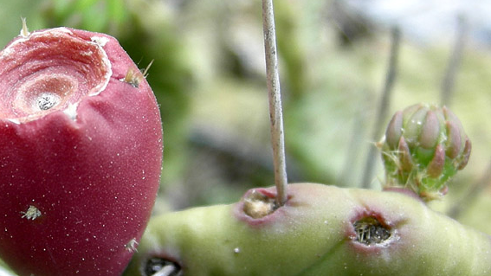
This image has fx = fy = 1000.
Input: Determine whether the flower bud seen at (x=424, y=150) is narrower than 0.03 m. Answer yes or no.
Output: yes
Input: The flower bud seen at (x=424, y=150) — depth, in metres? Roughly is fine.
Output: The depth is 0.15 m.
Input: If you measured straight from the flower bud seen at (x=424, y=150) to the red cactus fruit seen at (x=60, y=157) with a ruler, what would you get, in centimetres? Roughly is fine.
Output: The distance is about 6 cm.
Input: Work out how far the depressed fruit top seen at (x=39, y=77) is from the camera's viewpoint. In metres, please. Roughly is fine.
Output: Estimated at 0.14 m.
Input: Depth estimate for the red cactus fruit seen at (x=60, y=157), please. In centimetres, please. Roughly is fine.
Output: The camera is 13 cm from the red cactus fruit seen at (x=60, y=157).
